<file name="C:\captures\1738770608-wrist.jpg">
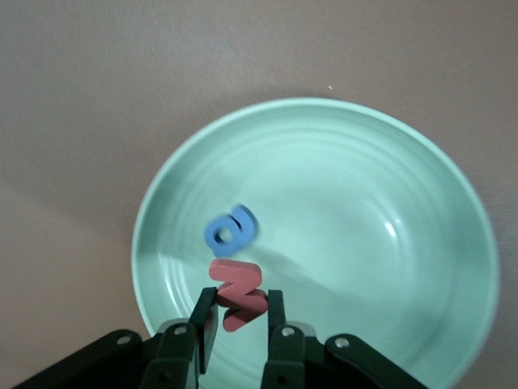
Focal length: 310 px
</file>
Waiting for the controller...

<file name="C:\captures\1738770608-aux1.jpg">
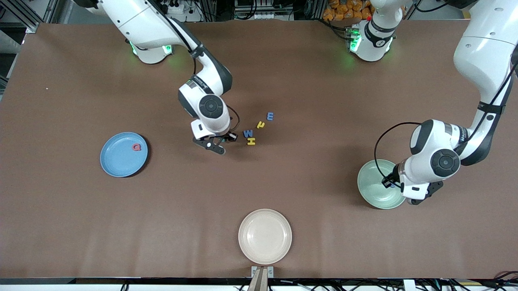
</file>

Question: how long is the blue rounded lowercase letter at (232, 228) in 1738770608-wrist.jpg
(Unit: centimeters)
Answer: 3.4 cm

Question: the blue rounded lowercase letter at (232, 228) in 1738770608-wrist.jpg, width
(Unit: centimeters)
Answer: 2.3 cm

